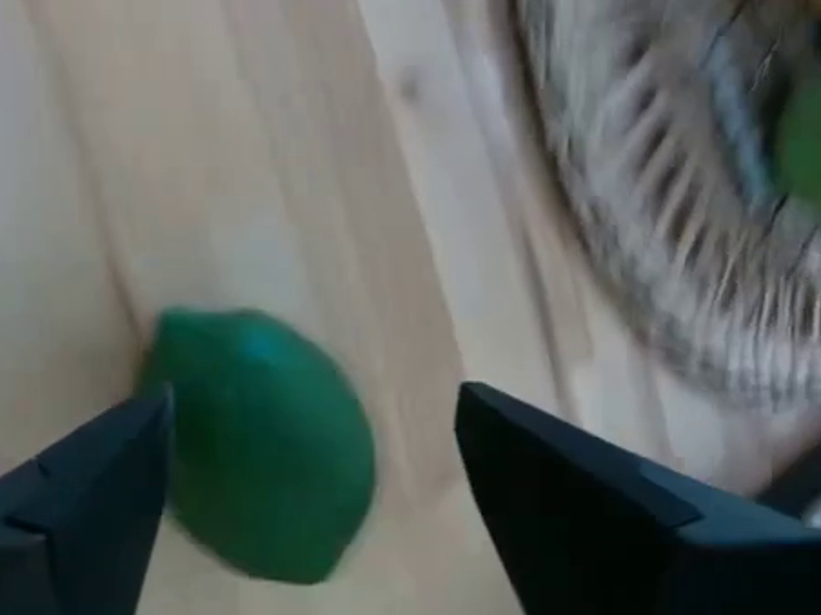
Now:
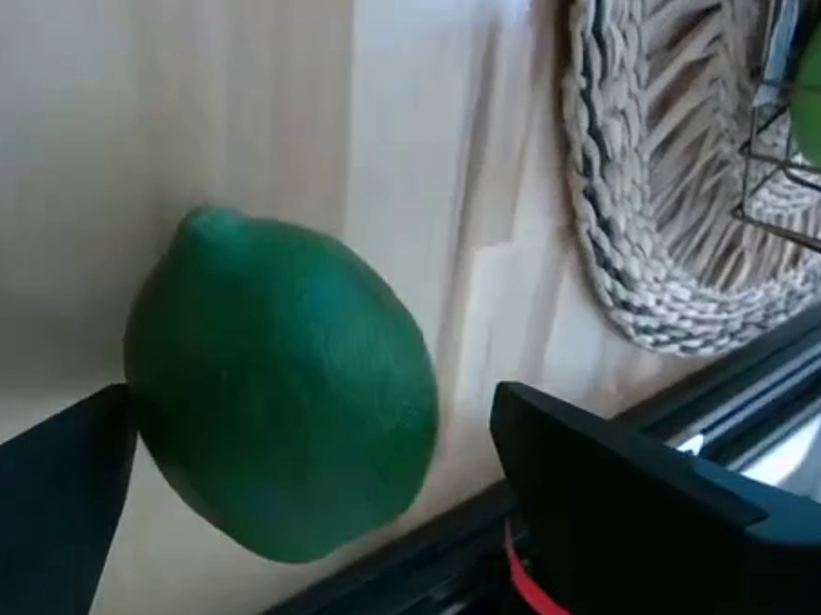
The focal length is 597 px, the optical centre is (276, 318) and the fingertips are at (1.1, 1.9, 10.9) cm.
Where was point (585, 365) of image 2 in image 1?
[713, 438]
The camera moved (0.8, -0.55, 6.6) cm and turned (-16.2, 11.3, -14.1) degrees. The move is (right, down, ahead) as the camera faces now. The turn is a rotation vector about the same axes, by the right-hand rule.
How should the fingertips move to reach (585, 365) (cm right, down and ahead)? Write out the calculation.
Same point in image 1: (713, 438)
Lens distortion: small
Corrected for the turn = (713, 438) rotated by (16.2, -11.3, 14.1) degrees = (527, 340)
Disparity in x = 527 - 585 = -58 px
Pixels from centre = 527 - 276 = 251 px
Depth = (focal length * move right - pixels from centre * move ahead) / disparity = (597 * 0.8 - 251 * 6.6) / (-58) = (477.6 - 1656.6) / (-58) = -1179 / (-58) = 20.3 cm
Right of the camera = (x - centre x) * depth / focal length = (585 - 276) * 20.3 / 597 = 10.5 cm
Down from the camera = (y - centre y) * depth / focal length = (365 - 318) * 20.3 / 597 = 1.6 cm
From the fingertips = (right, down, depth) - fingertips = (10.5, 1.6, 20.3) - (1.1, 1.9, 10.9) = (9.4, -0.3, 9.4) cm
Is that point where the fingertips would close? no
